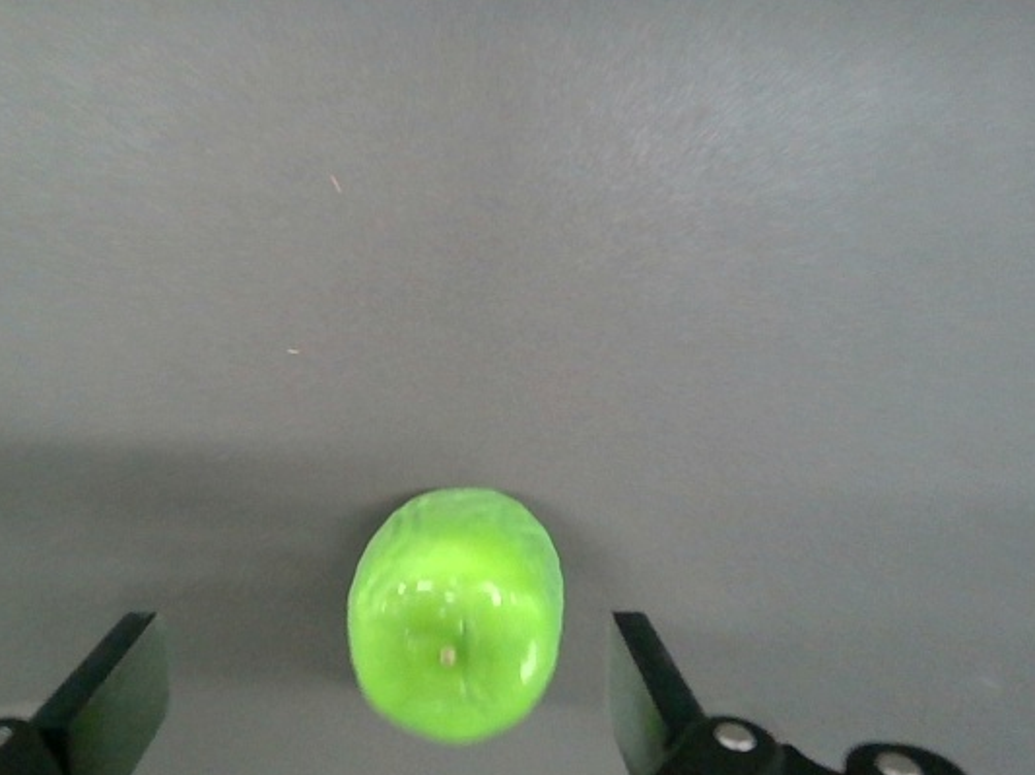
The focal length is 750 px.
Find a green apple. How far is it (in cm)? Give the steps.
Pixel: (457, 589)
Edges: (348, 615), (562, 615)
Span in pixels = 562 - 348 = 214 px
Actual span ≈ 6.3 cm
Distance = focal length · actual span / span in pixels = 750 · 6.3 / 214 = 22.1 cm
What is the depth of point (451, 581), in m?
0.21
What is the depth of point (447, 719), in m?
0.21
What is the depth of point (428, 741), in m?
0.29
